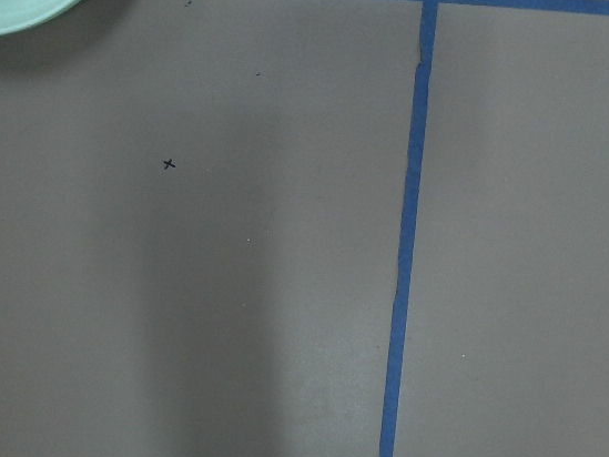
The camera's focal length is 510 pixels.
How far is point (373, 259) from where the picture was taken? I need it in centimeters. 35.0 centimeters
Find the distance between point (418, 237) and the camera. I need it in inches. 13.7 inches
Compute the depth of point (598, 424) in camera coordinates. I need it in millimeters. 350 millimeters
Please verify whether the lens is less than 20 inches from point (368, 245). yes
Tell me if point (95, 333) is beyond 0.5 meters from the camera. no
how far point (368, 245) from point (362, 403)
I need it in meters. 0.111 meters
